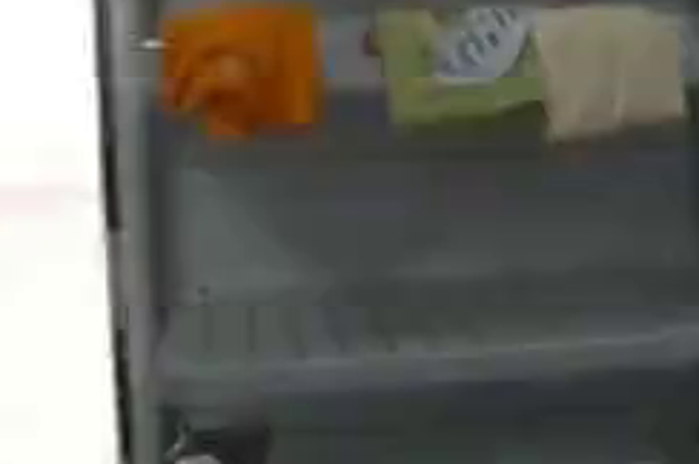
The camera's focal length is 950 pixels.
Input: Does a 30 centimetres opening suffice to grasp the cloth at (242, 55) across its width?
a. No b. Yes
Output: b
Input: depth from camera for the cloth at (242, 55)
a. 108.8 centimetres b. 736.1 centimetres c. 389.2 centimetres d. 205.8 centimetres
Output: a
